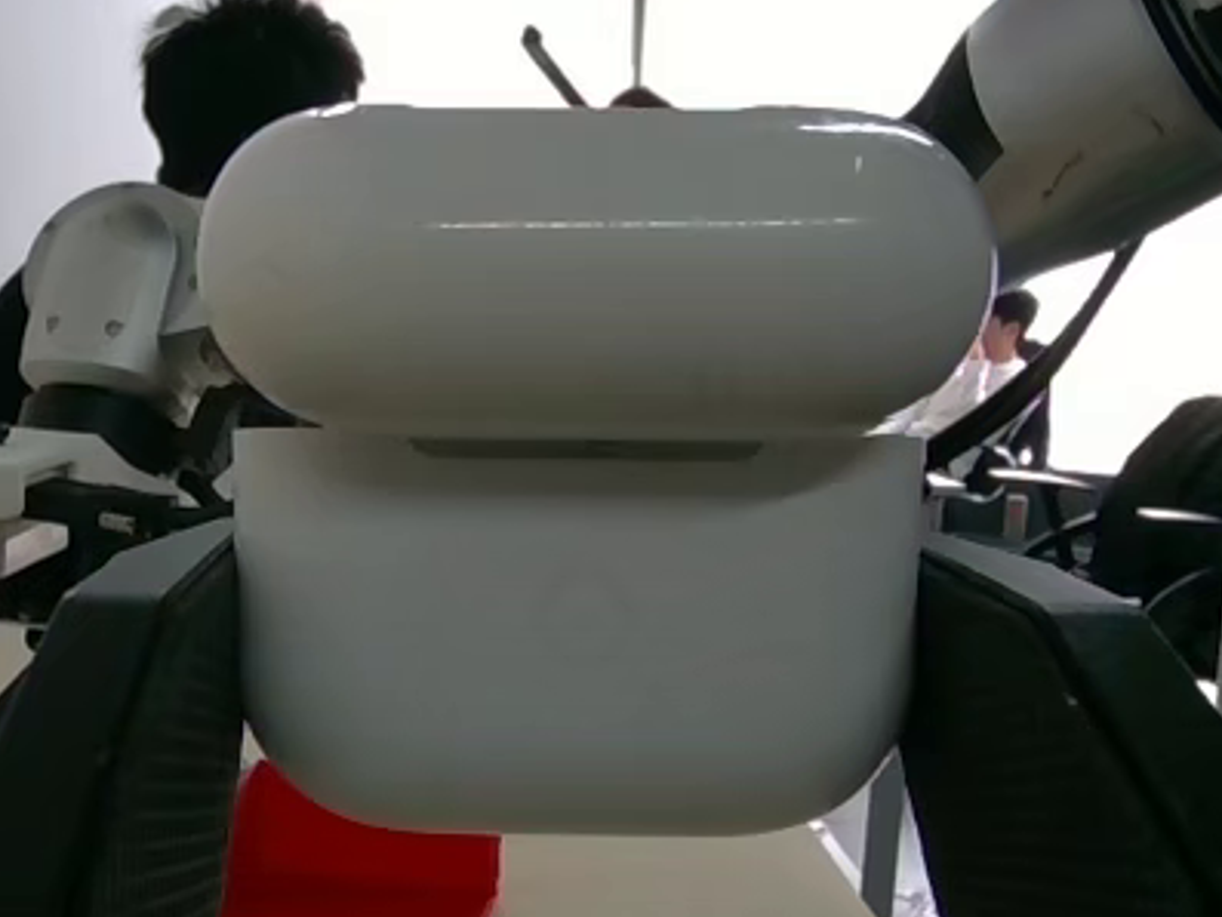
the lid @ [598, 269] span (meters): 0.051
